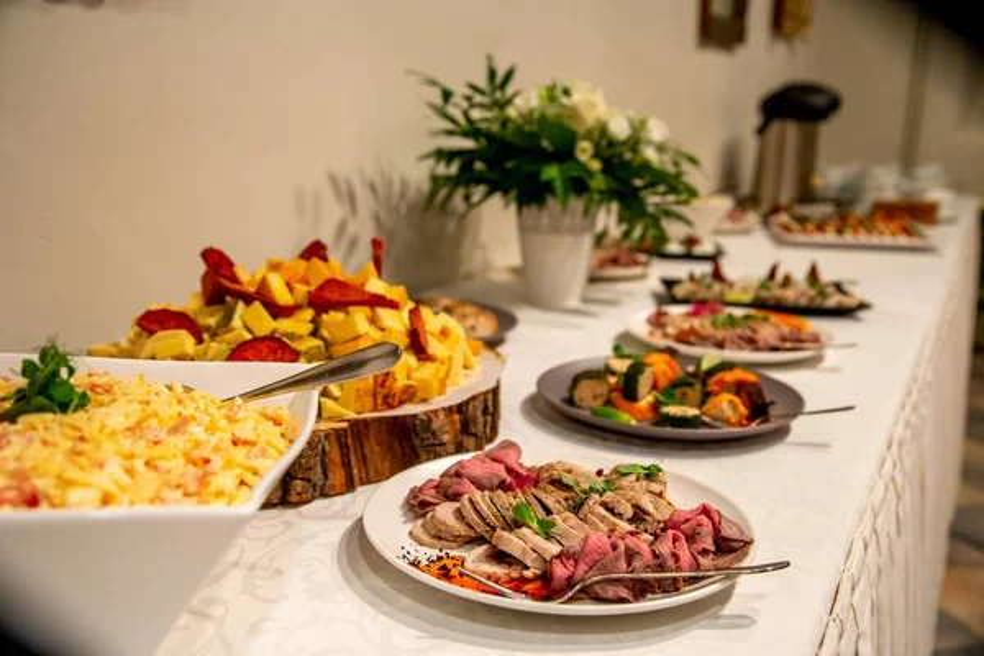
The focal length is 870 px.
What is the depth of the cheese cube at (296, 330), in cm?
93.1
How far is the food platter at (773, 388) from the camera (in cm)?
106.6
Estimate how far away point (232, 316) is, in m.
0.944
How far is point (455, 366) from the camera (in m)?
0.989
